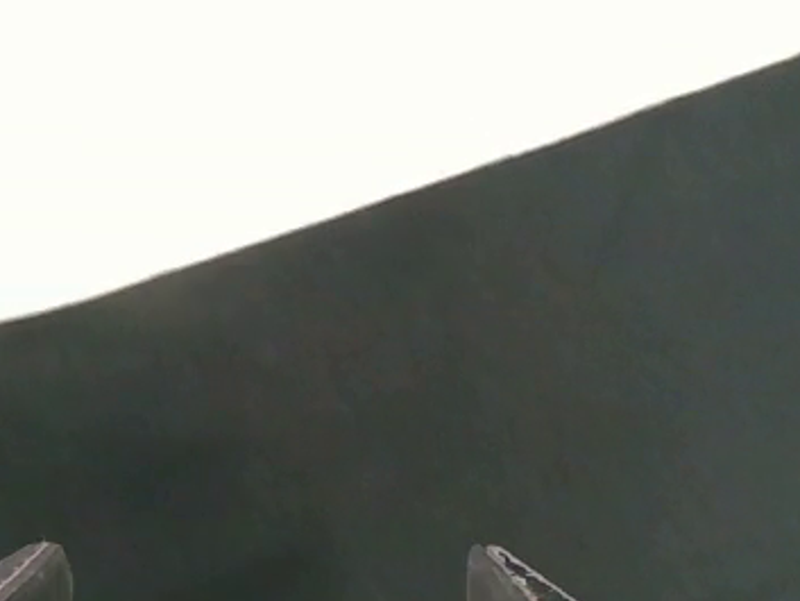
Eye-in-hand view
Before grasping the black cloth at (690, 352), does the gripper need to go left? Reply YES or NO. NO
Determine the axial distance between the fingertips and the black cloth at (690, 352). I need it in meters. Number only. 0.078
